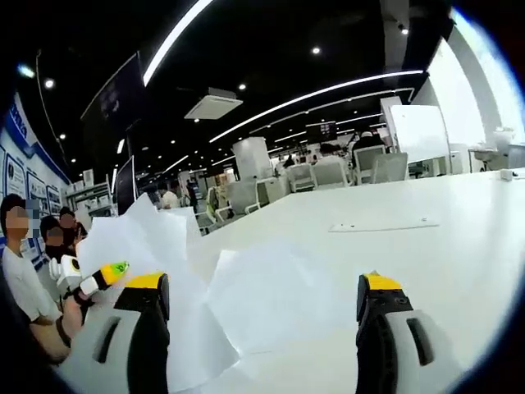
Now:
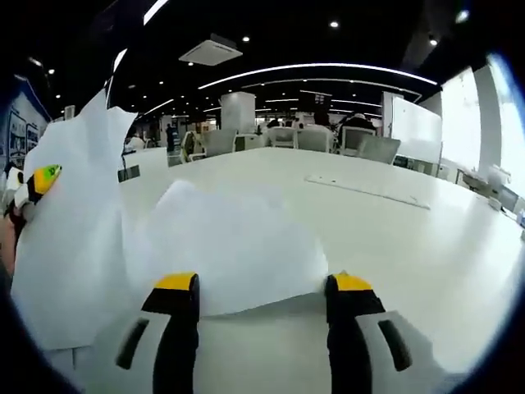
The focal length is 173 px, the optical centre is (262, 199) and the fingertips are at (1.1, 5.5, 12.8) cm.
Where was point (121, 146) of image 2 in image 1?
[184, 244]
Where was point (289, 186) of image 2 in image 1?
[317, 241]
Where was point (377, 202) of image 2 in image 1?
[393, 235]
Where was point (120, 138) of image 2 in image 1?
[182, 238]
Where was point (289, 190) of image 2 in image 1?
[317, 246]
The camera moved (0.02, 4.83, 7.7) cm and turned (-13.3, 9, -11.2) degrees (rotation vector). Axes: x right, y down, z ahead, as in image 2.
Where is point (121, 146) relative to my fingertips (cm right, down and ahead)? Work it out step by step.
Same point in image 1: (184, 244)
Lens distortion: too large to triangulate
Depth by eye: about 13.9 cm
Right of the camera: about -15.8 cm
Down from the camera: about -5.9 cm
From the fingertips = (right, down, depth) - fingertips = (-15.8, -5.9, 13.9) - (1.1, 5.5, 12.8) = (-16.9, -11.4, 1.1) cm
Is that point where the fingertips would close? no
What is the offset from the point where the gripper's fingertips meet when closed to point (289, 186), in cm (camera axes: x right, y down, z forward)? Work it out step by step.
Same point in image 1: (317, 241)
Lens distortion: too large to triangulate
Depth by eye: about 33.4 cm
Right of the camera = (x - centre x) * depth / focal length = (289 - 262) * 33.4 / 173 = 5.2 cm
Down from the camera = (y - centre y) * depth / focal length = (186 - 199) * 33.4 / 173 = -2.5 cm
From the fingertips = (right, down, depth) - fingertips = (5.2, -2.5, 33.4) - (1.1, 5.5, 12.8) = (4.1, -8.0, 20.6) cm
Is that point where the fingertips would close? no
